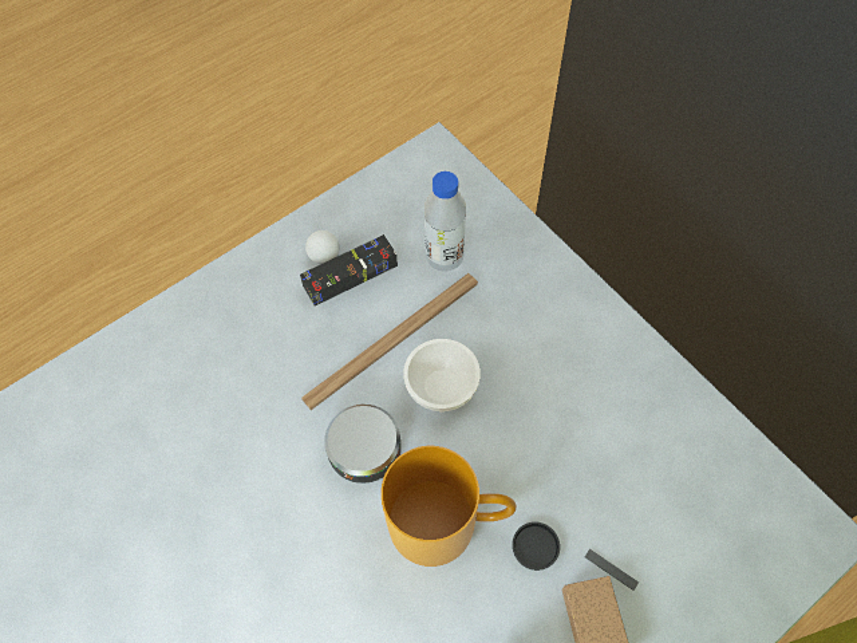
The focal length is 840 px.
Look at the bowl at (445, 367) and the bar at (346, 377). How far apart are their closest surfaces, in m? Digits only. 0.041
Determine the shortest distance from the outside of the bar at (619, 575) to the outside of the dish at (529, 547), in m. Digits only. 0.028
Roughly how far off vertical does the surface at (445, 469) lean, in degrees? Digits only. 1
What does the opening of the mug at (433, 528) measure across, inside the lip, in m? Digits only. 0.093
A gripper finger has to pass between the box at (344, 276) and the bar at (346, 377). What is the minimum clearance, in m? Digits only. 0.070
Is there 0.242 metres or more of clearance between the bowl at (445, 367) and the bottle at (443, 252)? No
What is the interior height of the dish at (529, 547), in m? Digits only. 0.007
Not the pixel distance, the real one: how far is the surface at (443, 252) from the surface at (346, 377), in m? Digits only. 0.196
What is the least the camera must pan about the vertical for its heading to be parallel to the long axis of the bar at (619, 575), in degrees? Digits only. 53
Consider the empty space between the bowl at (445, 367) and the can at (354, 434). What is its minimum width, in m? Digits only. 0.032
